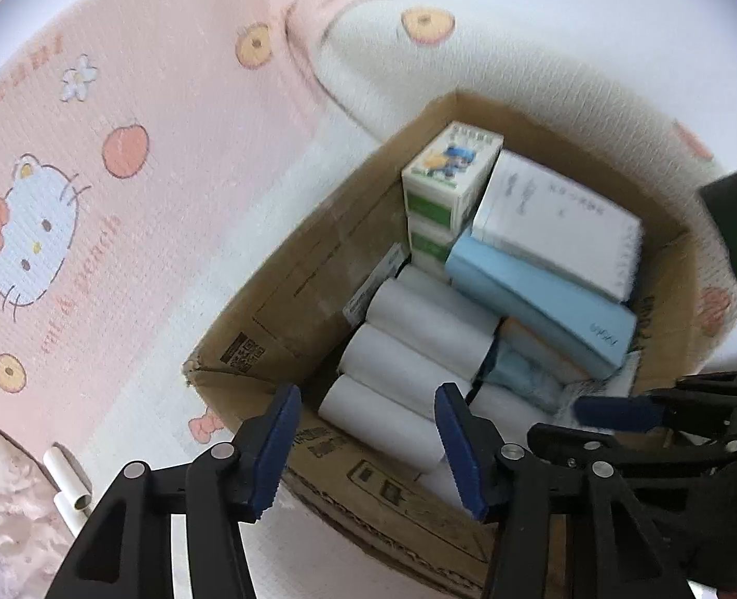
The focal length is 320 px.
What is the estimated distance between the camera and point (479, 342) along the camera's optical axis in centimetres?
23.6

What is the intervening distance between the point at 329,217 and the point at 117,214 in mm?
314

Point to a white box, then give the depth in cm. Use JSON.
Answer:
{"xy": [560, 222], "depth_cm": 20.3}

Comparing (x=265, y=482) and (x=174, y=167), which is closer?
(x=265, y=482)

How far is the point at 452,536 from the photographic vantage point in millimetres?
150

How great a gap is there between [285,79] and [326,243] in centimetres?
31.3

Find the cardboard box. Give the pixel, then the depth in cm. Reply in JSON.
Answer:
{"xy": [296, 294], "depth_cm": 19.5}

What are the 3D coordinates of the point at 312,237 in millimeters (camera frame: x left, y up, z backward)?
(33, 37, -184)

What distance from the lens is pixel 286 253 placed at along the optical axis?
0.172m

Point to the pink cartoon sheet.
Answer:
(67,196)

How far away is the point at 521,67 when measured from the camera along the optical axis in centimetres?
19.2

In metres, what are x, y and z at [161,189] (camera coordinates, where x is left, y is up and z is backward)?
(0.260, 0.139, -0.323)

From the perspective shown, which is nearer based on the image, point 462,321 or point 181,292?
point 462,321

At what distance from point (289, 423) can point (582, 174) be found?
0.277 m

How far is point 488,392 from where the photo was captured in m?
0.258

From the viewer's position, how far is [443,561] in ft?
0.357

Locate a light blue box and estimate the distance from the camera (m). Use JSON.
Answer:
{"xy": [541, 300], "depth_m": 0.202}

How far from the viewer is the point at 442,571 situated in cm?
9.9

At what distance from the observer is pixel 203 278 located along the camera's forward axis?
0.381m

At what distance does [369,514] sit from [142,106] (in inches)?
17.75

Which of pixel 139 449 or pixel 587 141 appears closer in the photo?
pixel 587 141

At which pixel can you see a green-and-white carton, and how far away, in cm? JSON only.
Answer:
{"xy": [452, 169], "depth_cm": 21.3}
